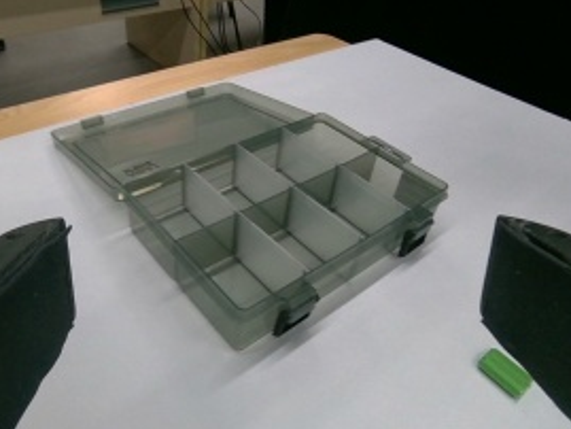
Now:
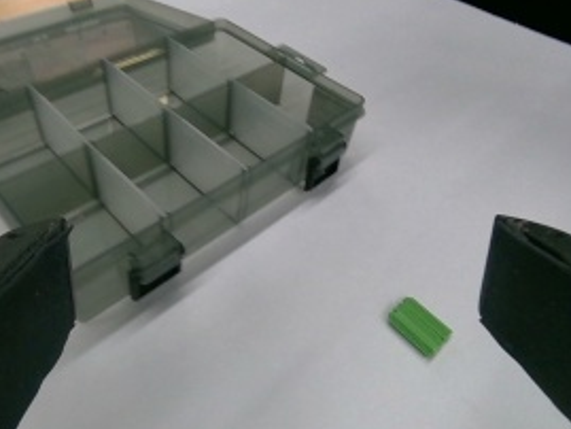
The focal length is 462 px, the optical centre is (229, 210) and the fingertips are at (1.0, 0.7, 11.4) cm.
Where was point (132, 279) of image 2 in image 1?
[280, 318]
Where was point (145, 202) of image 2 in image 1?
[290, 260]
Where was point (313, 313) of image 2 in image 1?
[416, 356]
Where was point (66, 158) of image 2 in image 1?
[222, 221]
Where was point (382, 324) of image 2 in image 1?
[474, 368]
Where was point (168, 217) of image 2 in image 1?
[310, 272]
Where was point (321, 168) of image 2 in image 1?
[414, 240]
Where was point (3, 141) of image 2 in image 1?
[151, 204]
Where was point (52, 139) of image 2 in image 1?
[192, 204]
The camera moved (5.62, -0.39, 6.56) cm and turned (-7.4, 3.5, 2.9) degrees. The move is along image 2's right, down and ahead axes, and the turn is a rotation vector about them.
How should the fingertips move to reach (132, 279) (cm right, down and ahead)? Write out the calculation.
Same point in image 1: (280, 318)
Lens distortion: small
Corrected for the turn = (280, 318) rotated by (7.4, -3.5, -2.9) degrees = (255, 254)
Shift in x = 255 - 132 = 123 px
Pixels from centre = 255 - 229 = 26 px
Depth = (focal length * move right - pixels from centre * move ahead) / shift = (462 * 5.62 - 26 * 6.56) / 123 = (2596.44 - 170.56) / 123 = 2425.88 / 123 = 19.7 cm
Right of the camera = (x - centre x) * depth / focal length = (132 - 229) * 19.7 / 462 = -4.1 cm
Down from the camera = (y - centre y) * depth / focal length = (279 - 210) * 19.7 / 462 = 2.9 cm
Offset = (right, down, depth) - fingertips = (-4.1, 2.9, 19.7) - (1.0, 0.7, 11.4) = (-5.1, 2.2, 8.3) cm
Between the fingers? no
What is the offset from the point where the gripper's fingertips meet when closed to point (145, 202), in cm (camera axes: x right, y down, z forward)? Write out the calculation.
Same point in image 1: (290, 260)
Lens distortion: small
Corrected for the turn = (290, 260) rotated by (7.4, -3.5, -2.9) degrees = (262, 198)
Shift in x = 262 - 145 = 117 px
Pixels from centre = 262 - 229 = 33 px
Depth = (focal length * move right - pixels from centre * move ahead) / shift = (462 * 5.62 - 33 * 6.56) / 117 = (2596.44 - 216.48) / 117 = 2379.96 / 117 = 20.3 cm
Right of the camera = (x - centre x) * depth / focal length = (145 - 229) * 20.3 / 462 = -3.7 cm
Down from the camera = (y - centre y) * depth / focal length = (202 - 210) * 20.3 / 462 = -0.4 cm
Offset = (right, down, depth) - fingertips = (-3.7, -0.4, 20.3) - (1.0, 0.7, 11.4) = (-4.7, -1.1, 8.9) cm
Between the fingers? no
